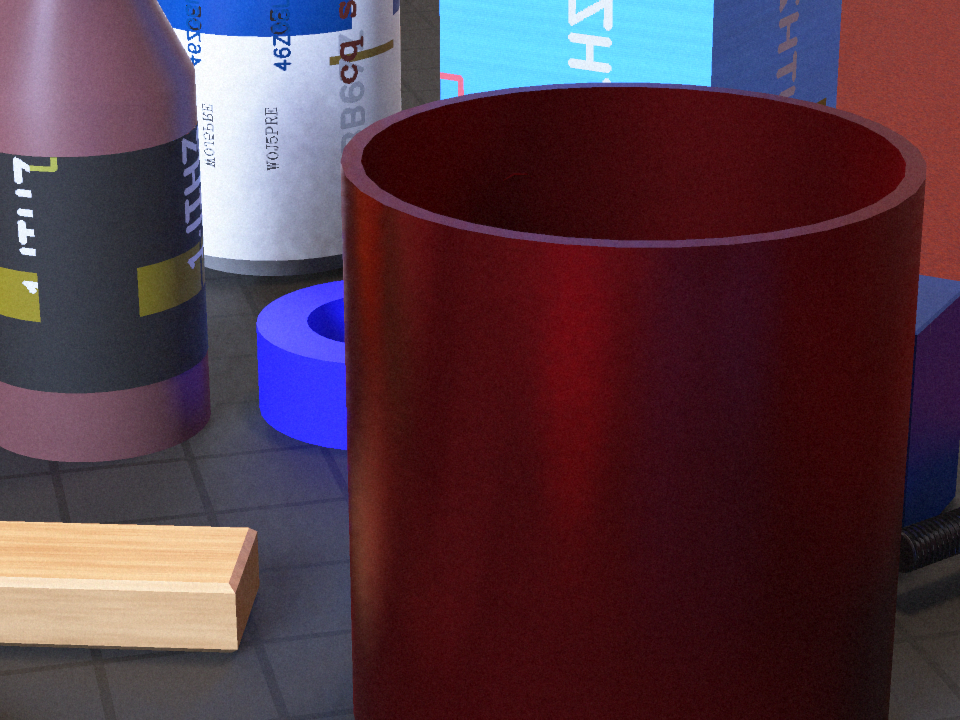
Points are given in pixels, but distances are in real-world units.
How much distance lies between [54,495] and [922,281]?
0.565ft

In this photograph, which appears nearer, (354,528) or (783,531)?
(783,531)

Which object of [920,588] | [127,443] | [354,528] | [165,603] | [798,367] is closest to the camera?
[798,367]

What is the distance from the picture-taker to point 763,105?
384 mm

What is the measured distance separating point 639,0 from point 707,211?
119mm

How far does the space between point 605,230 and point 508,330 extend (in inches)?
3.23

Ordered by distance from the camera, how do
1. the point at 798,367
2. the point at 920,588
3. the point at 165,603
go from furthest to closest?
the point at 920,588
the point at 165,603
the point at 798,367

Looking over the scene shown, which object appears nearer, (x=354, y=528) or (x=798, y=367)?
(x=798, y=367)

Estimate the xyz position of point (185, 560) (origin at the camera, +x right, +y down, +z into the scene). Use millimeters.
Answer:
(-50, 34, 406)

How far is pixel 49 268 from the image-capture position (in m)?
0.463

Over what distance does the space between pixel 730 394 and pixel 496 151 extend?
0.084 m

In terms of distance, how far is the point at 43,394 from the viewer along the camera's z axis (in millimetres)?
474

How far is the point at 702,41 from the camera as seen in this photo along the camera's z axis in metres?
0.498

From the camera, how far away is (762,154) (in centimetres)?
38.7

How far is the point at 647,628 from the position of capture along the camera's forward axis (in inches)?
13.12

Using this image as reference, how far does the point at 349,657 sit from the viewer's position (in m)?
0.401

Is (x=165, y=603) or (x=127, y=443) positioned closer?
(x=165, y=603)

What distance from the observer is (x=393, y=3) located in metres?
0.577

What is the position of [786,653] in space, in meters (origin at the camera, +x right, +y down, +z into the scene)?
(0.044, 0.042, 0.341)

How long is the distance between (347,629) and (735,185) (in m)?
0.102

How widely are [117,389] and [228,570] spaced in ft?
0.272

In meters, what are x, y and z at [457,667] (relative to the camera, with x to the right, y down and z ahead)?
(-0.003, 0.045, 0.345)

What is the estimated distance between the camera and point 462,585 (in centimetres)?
34.0
